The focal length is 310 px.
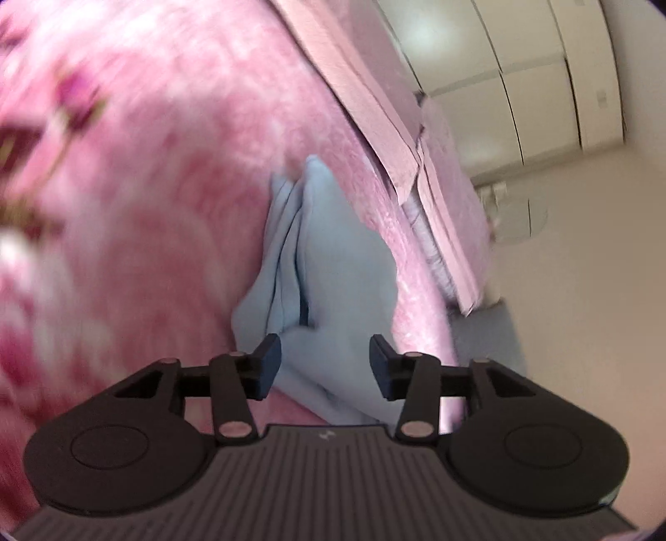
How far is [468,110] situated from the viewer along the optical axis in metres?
1.922

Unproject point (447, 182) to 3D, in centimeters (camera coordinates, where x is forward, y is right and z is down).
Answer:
(83.1, 34.9, -24.0)

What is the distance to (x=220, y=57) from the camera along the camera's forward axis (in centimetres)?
26.7

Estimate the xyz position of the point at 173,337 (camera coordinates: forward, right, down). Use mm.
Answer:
(146, -80, 37)

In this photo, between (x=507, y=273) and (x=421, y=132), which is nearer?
(x=421, y=132)

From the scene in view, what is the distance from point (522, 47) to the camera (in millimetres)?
1459

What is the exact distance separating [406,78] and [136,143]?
738 millimetres

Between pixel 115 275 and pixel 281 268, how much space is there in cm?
11.5

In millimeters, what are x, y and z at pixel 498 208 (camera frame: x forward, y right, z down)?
(2026, 1272, -422)

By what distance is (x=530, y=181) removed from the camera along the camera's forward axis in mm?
2007

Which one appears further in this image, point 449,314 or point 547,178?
point 547,178

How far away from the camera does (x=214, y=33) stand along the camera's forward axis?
0.875ft

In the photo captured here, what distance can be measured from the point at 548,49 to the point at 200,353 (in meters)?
2.656

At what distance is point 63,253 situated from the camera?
0.099m

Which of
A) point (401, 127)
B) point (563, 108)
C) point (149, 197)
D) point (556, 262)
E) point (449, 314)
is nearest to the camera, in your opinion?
point (149, 197)

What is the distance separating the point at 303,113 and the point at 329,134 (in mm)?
93

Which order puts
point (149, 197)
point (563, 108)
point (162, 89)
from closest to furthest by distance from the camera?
1. point (149, 197)
2. point (162, 89)
3. point (563, 108)

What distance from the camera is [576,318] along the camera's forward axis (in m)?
1.243

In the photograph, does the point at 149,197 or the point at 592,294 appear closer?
the point at 149,197

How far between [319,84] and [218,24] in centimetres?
29.7

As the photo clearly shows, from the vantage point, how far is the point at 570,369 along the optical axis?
1.110 meters

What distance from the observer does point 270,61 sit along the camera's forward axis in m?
0.382

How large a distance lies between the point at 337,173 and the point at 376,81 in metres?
0.255
